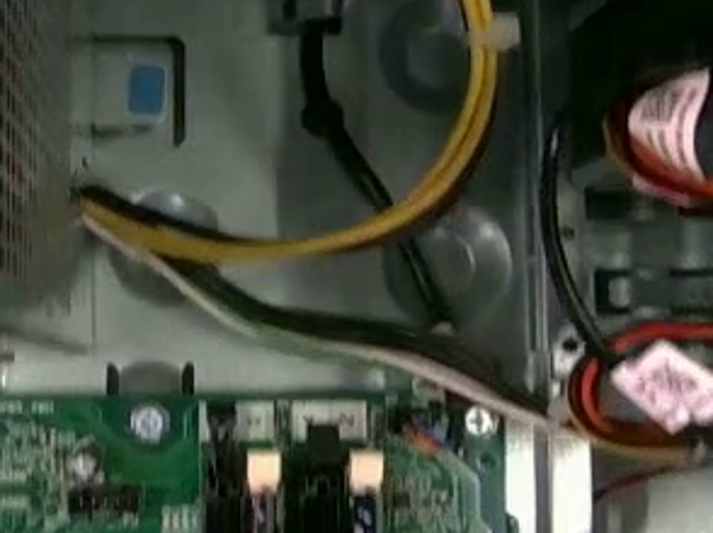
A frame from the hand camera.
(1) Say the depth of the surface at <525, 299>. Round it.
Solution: 23 centimeters
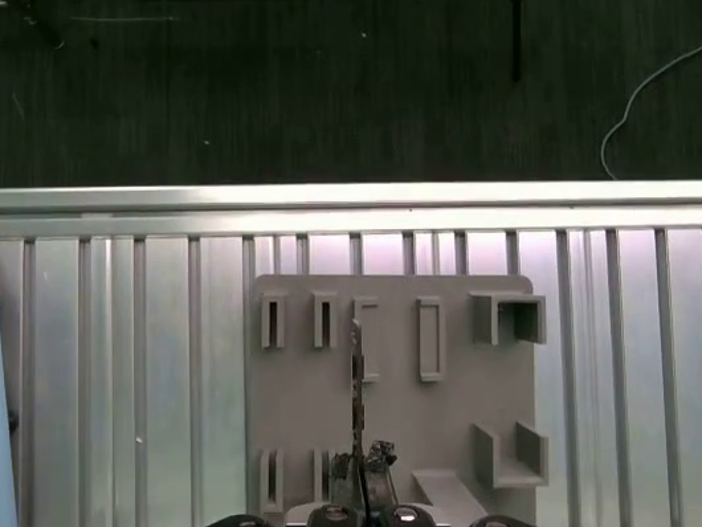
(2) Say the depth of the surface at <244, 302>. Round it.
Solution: 38 centimeters
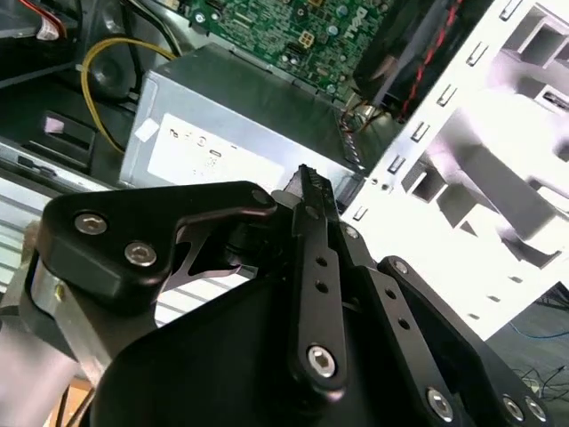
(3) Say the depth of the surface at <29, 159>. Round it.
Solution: 22 centimeters
